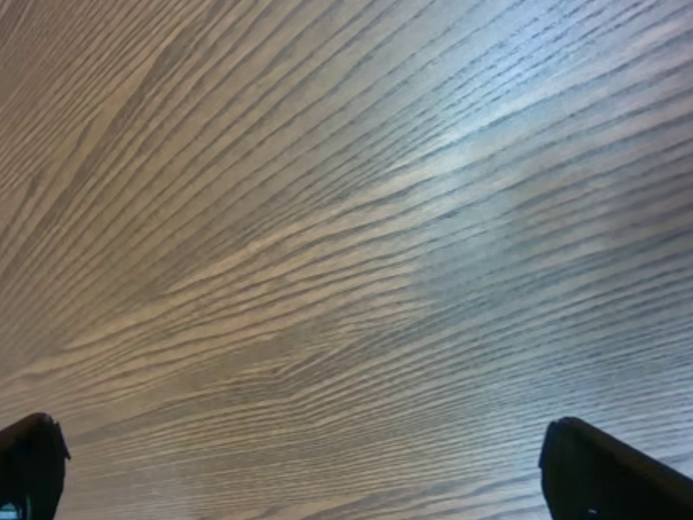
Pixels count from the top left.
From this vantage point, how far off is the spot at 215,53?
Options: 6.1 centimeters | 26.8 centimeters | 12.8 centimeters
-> 26.8 centimeters
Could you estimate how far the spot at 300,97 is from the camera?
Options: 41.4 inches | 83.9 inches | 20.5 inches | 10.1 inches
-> 10.1 inches
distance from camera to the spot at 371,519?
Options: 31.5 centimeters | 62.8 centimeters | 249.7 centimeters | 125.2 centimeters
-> 31.5 centimeters
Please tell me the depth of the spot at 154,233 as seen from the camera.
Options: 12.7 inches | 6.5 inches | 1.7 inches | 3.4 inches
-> 12.7 inches
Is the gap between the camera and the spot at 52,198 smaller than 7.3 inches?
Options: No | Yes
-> No
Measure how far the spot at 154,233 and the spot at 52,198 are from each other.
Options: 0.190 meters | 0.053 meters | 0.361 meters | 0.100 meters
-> 0.100 meters
